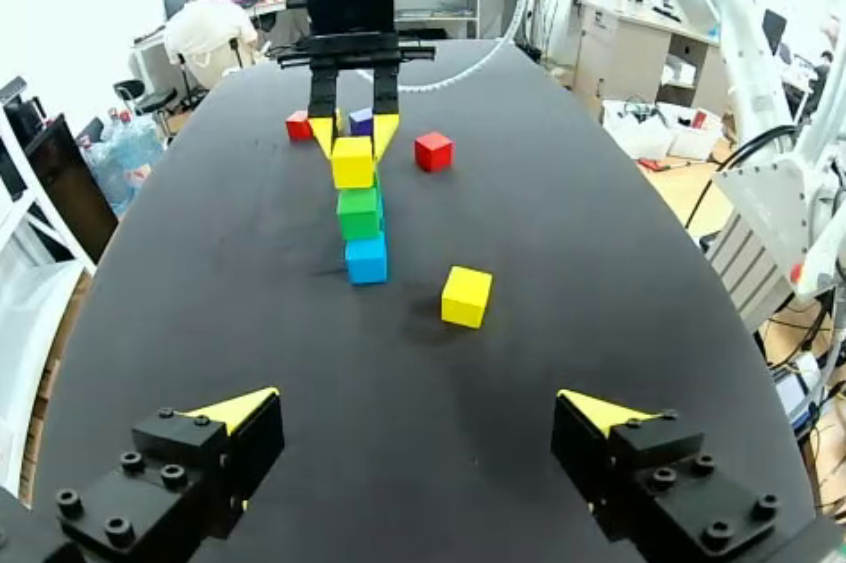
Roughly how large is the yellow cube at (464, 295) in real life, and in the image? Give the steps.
True size ≈ 4.1 cm
Opposite edges: (458, 324), (471, 270)
Size in pixels = √((471 − 458)² + (324 − 270)²) = 56 px
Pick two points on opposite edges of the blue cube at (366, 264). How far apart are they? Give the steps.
True size ≈ 3.5 cm
Opposite edges: (364, 240), (368, 282)
Size in pixels = √((368 − 364)² + (282 − 240)²) = 42 px
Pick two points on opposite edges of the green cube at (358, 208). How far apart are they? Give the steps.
True size ≈ 3.9 cm
Opposite edges: (357, 190), (361, 239)
Size in pixels = √((361 − 357)² + (239 − 190)²) = 49 px
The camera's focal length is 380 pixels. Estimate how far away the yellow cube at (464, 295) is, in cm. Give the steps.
Distance = focal length × true size / size in pixels = 380 × 4.1 / 56 = 27.8 cm
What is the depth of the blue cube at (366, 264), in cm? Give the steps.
Distance = focal length × true size / size in pixels = 380 × 3.5 / 42 = 31.7 cm
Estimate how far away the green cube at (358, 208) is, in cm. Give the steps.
Distance = focal length × true size / size in pixels = 380 × 3.9 / 49 = 30.2 cm
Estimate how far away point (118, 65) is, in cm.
188.2
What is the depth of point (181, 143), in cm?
51.5
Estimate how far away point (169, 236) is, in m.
0.363
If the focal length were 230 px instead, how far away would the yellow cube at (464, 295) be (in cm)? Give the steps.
Distance = focal length × true size / size in pixels = 230 × 4.1 / 56 = 16.8 cm
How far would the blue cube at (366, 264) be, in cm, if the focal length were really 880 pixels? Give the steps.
Distance = focal length × true size / size in pixels = 880 × 3.5 / 42 = 73.3 cm
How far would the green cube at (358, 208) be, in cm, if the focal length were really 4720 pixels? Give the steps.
Distance = focal length × true size / size in pixels = 4720 × 3.9 / 49 = 375.7 cm
